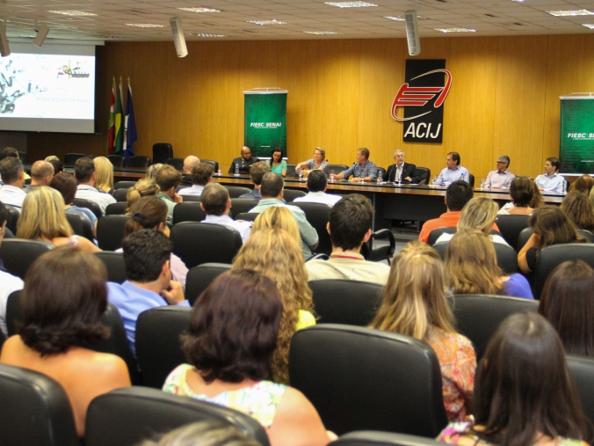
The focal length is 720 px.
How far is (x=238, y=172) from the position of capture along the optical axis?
12707 mm

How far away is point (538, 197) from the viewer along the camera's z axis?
6.51m

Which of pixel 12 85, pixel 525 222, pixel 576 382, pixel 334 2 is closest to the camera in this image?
pixel 576 382

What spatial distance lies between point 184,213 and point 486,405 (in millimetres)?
4724

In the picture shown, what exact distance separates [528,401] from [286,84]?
14154 mm

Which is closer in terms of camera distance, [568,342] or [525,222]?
[568,342]

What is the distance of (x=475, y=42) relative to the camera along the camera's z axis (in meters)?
13.4

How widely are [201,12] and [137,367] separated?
31.5 ft

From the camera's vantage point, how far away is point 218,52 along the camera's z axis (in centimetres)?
1594

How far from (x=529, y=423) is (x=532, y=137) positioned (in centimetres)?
1234

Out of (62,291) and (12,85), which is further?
(12,85)

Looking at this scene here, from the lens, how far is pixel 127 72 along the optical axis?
1689cm

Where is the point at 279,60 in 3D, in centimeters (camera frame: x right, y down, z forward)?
(-36, -344, 1532)

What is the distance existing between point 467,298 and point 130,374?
1401 millimetres

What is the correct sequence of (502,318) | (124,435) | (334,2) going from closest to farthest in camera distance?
(124,435)
(502,318)
(334,2)

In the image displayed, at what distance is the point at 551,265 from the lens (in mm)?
4279

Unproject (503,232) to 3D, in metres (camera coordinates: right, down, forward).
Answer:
(1.78, 0.08, 6.25)

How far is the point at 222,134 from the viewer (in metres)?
16.1

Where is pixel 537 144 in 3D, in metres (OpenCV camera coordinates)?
(4.36, -1.42, 13.12)

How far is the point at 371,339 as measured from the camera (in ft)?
6.94

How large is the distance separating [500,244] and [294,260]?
2.02 m

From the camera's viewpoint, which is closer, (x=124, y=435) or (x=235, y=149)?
(x=124, y=435)

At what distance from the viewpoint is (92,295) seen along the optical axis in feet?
7.17
